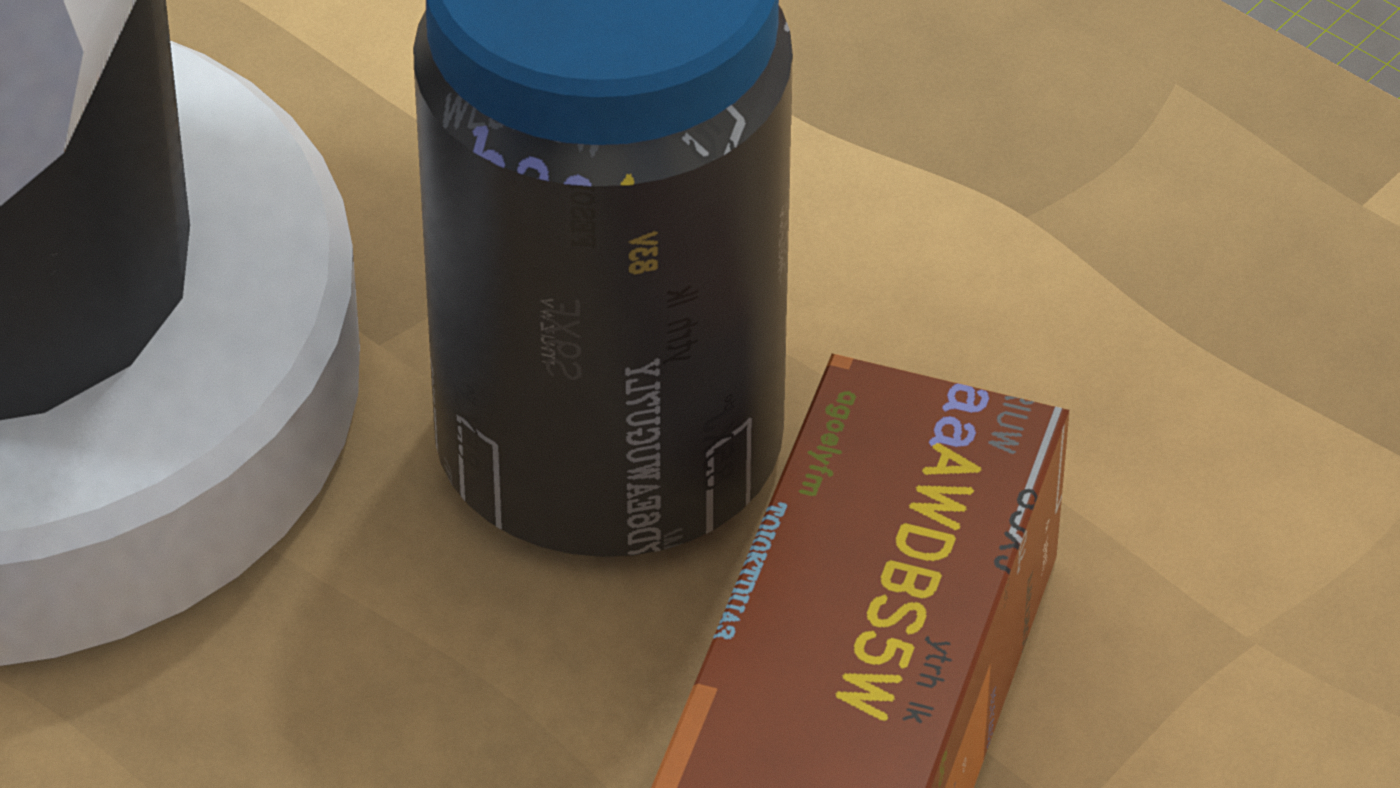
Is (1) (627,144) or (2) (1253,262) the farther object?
(2) (1253,262)

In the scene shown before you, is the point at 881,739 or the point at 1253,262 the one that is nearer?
the point at 881,739

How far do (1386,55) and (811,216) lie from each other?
1039 millimetres

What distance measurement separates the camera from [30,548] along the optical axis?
2.735 feet

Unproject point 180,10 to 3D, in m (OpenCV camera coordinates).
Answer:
(-0.105, -0.077, 0.972)

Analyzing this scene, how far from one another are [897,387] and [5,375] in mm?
156

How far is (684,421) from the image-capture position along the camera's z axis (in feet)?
2.773

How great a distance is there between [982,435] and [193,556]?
141 mm

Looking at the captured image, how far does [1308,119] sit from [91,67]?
0.290 meters

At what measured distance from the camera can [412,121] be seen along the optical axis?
3.118 ft

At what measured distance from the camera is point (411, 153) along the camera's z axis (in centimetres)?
94.4

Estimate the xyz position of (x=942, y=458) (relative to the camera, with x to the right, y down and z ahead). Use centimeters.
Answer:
(4.2, 1.1, 83.5)

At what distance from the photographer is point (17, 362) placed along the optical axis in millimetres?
840

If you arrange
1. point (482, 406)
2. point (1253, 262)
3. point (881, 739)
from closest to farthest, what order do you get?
point (881, 739) < point (482, 406) < point (1253, 262)

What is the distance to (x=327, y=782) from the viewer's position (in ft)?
2.757

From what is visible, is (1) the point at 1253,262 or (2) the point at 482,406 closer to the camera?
(2) the point at 482,406

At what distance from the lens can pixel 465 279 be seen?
32.64 inches

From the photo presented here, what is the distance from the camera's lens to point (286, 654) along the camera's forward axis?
860 mm

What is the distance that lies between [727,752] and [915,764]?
1.22 inches

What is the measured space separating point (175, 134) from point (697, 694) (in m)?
0.145

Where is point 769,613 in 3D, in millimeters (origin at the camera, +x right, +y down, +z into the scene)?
(12, 37, 812)

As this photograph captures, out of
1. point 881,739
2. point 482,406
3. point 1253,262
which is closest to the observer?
point 881,739

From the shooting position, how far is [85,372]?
33.53 inches
